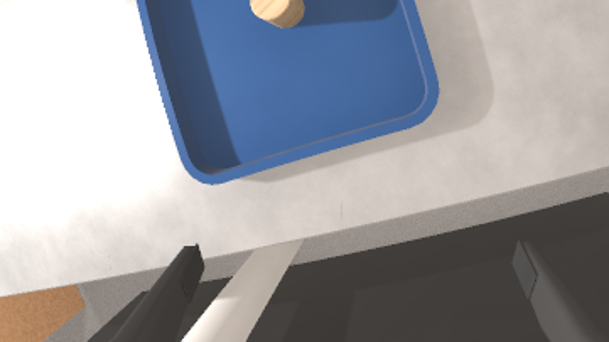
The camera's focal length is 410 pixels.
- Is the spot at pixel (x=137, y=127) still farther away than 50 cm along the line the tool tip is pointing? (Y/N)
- N
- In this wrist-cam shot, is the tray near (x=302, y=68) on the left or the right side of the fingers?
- left
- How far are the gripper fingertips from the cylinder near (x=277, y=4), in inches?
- 7.4 in
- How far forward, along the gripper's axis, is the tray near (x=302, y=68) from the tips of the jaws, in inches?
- 7.8 in
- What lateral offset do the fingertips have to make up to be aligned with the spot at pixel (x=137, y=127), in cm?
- 19.3 cm left
